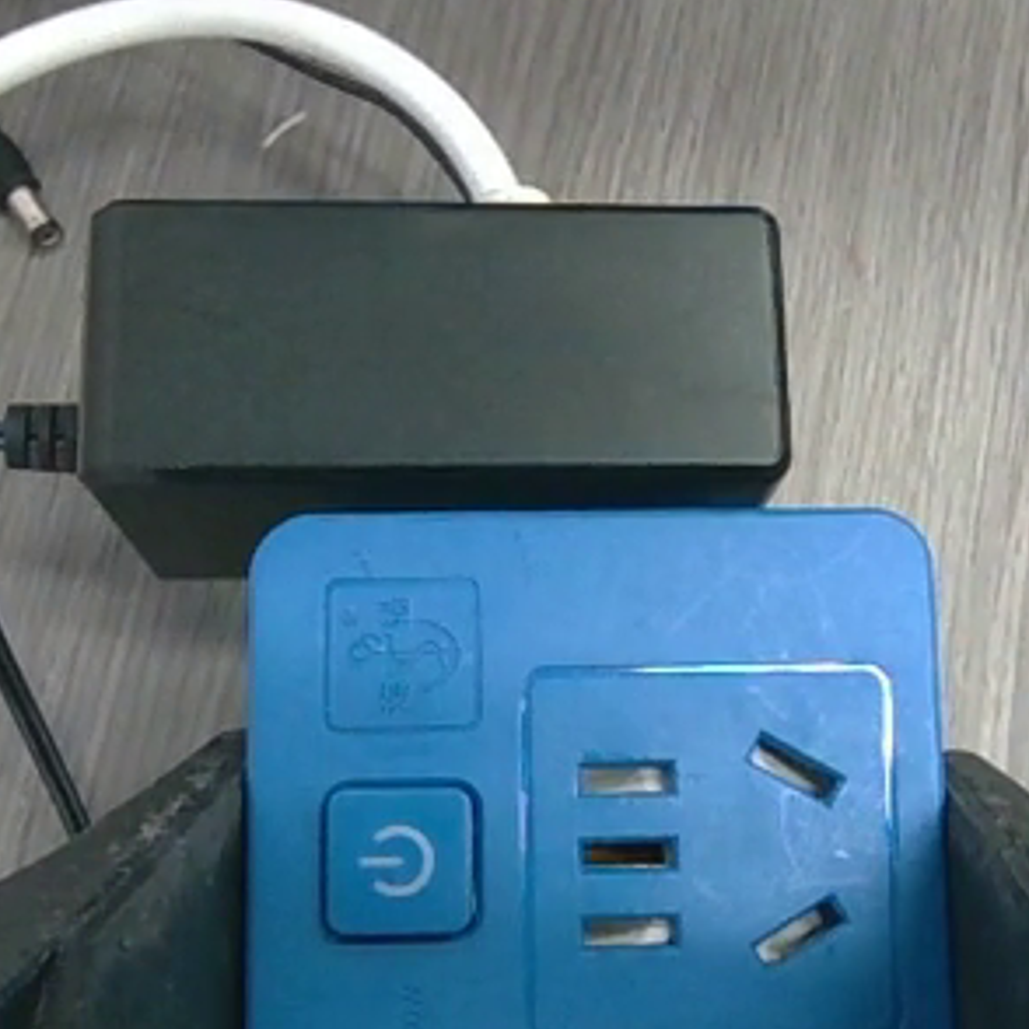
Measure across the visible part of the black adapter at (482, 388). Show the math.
Real size ≈ 6.8 cm
Edges: (82, 388), (785, 388)
Size in pixels = 785 - 82 = 703 px
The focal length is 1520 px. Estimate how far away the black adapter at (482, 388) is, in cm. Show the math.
Distance = focal length * real size / size in pixels = 1520 * 6.8 / 703 = 14.7 cm
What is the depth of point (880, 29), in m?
0.295
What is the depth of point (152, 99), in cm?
26.2
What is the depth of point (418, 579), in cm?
12.8
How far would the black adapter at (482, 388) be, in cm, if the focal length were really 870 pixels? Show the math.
Distance = focal length * real size / size in pixels = 870 * 6.8 / 703 = 8.4 cm
